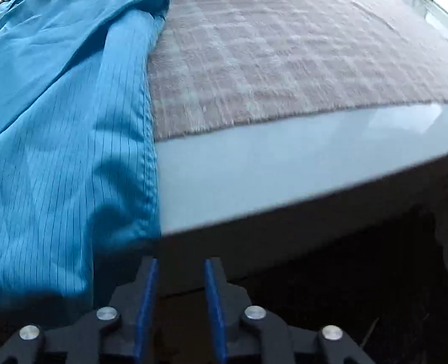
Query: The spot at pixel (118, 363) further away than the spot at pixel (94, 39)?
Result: no
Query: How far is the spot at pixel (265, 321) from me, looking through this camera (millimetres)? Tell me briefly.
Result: Somewhere near 71mm.
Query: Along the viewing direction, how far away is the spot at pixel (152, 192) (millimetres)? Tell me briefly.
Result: The camera is 140mm from the spot at pixel (152, 192).
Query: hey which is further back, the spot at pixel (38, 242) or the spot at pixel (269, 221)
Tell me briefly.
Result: The spot at pixel (269, 221) is the farther one.
